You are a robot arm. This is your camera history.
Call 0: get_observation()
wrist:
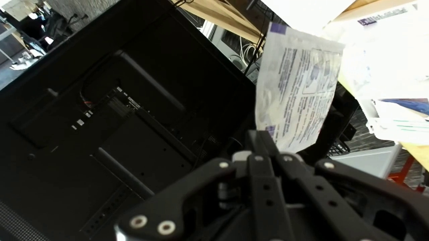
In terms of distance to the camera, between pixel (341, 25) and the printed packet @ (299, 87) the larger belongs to pixel (341, 25).
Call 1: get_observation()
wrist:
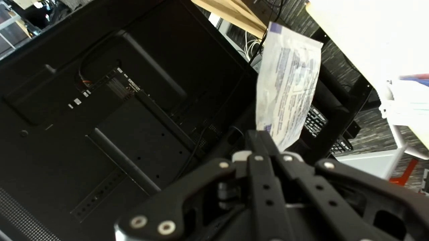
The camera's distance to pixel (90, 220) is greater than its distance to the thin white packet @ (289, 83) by 20.4 in.
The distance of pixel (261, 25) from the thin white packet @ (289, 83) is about 63.9 in.
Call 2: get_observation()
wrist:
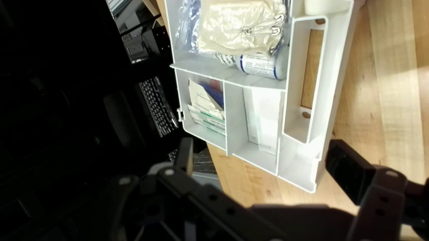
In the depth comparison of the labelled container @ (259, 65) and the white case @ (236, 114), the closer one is the labelled container.
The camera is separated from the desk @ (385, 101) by 8.3 in.
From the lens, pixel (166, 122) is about 35.8 in away.
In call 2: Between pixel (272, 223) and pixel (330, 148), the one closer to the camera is pixel (272, 223).
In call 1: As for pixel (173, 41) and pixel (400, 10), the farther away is pixel (173, 41).
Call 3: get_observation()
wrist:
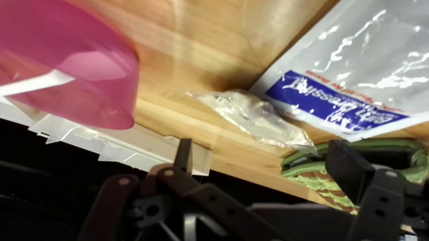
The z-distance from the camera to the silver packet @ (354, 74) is 5.6 in.
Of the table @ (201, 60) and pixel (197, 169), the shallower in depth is the table @ (201, 60).
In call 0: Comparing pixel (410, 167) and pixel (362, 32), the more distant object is pixel (410, 167).
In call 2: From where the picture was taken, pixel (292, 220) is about 3.4 in away.
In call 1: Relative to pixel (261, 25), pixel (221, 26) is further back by 17.1 in.
